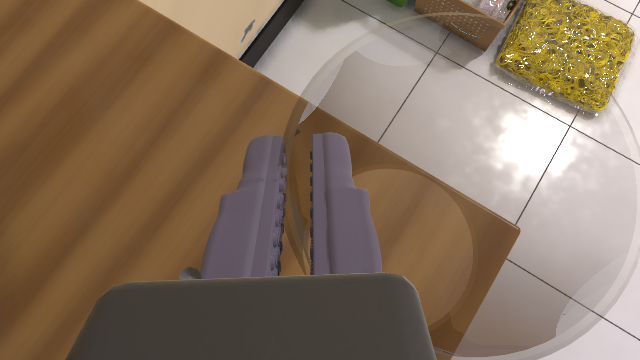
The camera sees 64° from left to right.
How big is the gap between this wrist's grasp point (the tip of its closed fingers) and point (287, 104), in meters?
0.241

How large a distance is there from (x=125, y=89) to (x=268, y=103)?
11.4cm

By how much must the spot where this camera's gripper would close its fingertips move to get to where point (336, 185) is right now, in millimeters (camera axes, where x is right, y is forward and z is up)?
(11, -37, -9)

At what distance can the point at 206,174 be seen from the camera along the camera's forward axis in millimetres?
388

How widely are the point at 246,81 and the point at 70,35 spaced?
15.1 cm

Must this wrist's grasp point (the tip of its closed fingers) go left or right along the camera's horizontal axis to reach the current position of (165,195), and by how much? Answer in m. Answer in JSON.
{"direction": "left", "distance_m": 0.108}

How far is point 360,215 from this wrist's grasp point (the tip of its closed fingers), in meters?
0.054

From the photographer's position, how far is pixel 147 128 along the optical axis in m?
0.399

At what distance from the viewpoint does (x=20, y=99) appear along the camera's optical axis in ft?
1.333

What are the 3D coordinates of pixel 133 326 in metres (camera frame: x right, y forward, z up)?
(-0.016, 0.045, -0.013)

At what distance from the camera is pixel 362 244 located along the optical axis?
109mm

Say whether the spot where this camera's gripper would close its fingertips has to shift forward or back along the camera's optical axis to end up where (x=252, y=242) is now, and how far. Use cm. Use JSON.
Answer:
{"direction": "back", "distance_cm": 5.8}

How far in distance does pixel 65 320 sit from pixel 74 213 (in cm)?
7.6

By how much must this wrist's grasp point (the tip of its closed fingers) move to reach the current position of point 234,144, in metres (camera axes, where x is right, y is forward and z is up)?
(-0.058, 0.226, 0.020)

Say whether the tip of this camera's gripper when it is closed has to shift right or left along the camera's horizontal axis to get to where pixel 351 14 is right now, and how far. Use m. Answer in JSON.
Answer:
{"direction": "right", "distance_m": 0.095}

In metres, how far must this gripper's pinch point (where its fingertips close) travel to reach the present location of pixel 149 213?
0.245

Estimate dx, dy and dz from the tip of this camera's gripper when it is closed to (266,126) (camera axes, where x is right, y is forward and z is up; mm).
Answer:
(-34, 230, 34)

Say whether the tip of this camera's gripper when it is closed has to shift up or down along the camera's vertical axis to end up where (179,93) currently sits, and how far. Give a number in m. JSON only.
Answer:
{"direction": "up", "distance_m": 0.061}

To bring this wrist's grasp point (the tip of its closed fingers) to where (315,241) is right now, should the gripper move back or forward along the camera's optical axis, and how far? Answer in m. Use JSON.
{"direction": "back", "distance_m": 0.057}

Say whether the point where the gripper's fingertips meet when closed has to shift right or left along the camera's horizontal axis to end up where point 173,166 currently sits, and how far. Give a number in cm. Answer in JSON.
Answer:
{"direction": "left", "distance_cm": 10.4}
